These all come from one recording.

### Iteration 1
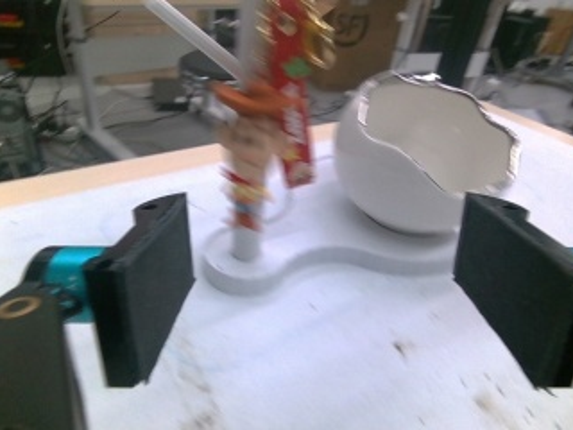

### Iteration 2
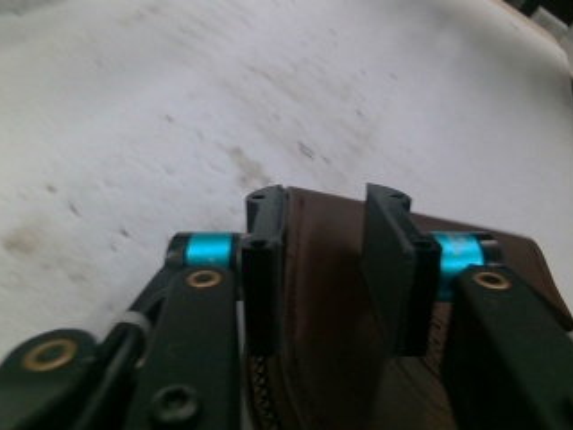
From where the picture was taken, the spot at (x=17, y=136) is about 0.12 m away.
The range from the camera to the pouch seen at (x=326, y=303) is 0.11 m.
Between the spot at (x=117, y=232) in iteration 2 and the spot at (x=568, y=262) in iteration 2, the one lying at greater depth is the spot at (x=568, y=262) in iteration 2.
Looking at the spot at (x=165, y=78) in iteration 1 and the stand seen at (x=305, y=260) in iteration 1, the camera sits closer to the stand seen at (x=305, y=260) in iteration 1.
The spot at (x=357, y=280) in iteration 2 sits 0.12 m from the camera.
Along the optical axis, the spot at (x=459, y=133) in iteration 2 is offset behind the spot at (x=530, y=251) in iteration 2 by 0.05 m.
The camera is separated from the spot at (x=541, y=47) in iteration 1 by 3.65 m.
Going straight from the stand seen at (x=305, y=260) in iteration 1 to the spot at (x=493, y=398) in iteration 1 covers 0.14 m.
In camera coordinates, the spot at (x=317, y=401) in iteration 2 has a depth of 0.09 m.
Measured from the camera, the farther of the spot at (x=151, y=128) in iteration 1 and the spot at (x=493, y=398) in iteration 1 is the spot at (x=151, y=128) in iteration 1.
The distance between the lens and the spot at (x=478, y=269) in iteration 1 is 0.10 m.
